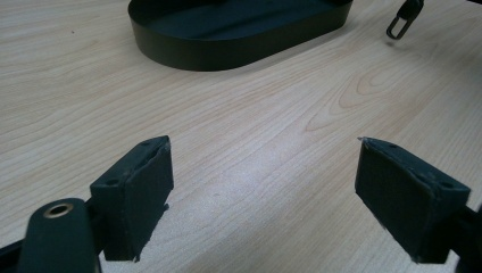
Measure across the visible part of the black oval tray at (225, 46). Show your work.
Actual span ≈ 20.9 cm
Edge pixels: (134, 35), (322, 35)
Apparent span = 322 - 134 = 188 px
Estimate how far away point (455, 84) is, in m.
0.243
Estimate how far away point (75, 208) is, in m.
0.061
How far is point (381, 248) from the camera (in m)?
0.131
